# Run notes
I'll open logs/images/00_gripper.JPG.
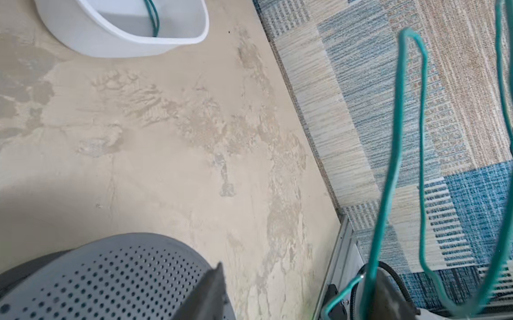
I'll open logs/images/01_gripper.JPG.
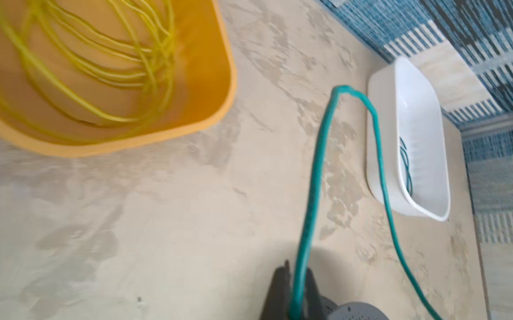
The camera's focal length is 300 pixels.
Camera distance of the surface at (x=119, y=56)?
10.4 in.
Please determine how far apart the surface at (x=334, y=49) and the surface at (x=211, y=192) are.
12.1 in.
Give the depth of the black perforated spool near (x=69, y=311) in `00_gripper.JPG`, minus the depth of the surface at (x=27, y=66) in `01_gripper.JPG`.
-1.6 in.
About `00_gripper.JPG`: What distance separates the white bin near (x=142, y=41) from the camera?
10.6 in.
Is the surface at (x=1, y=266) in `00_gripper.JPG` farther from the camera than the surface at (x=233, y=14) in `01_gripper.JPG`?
No.
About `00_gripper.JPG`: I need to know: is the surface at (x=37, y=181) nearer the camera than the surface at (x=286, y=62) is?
Yes.
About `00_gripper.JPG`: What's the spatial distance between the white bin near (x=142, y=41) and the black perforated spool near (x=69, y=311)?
7.5 in.
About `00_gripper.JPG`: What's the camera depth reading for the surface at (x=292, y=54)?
27.2 in.
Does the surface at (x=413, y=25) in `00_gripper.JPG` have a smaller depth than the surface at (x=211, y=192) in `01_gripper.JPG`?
No.
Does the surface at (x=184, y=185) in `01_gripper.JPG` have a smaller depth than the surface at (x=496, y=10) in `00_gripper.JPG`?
Yes.
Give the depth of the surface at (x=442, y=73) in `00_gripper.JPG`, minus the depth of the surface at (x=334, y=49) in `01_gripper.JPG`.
3.6 in.
